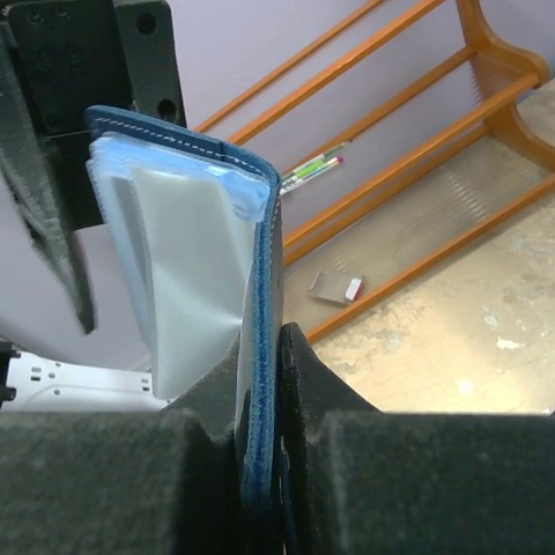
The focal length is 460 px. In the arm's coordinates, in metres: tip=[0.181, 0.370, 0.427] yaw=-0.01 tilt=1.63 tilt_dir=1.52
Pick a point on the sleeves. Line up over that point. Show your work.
Sleeves: at (182, 243)
Going straight down, the gripper lands at: (272, 331)
Gap right in the image ≈ -0.009 m
Gap up in the image ≈ 0.011 m
Image right, in the arm's axes = (cos(yaw), sin(yaw)) = (cos(-0.01), sin(-0.01)) = (1.000, -0.010)
Image up, in the arm's axes = (-sin(yaw), cos(yaw)) = (0.010, 1.000)
Move = gap right * image right + gap up * image up = -0.009 * (1.000, -0.010) + 0.011 * (0.010, 1.000) = (-0.009, 0.011) m
Target = tip + move = (0.181, 0.370) + (-0.009, 0.011) = (0.172, 0.381) m
Distance to move = sqrt((-0.009)^2 + 0.011^2) = 0.014 m
Lined up to begin with (within 0.02 m)? 0.014 < 0.02, so yes
